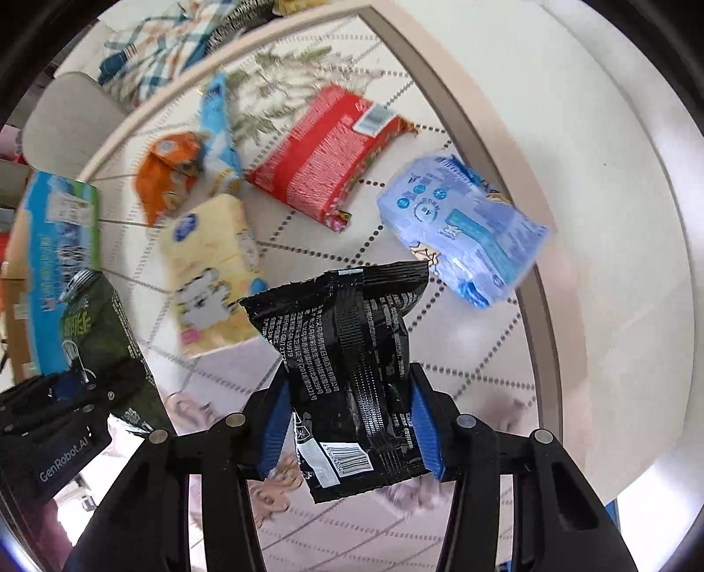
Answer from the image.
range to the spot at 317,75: 17.1 cm
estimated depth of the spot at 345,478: 10.0 cm
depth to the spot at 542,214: 14.9 cm
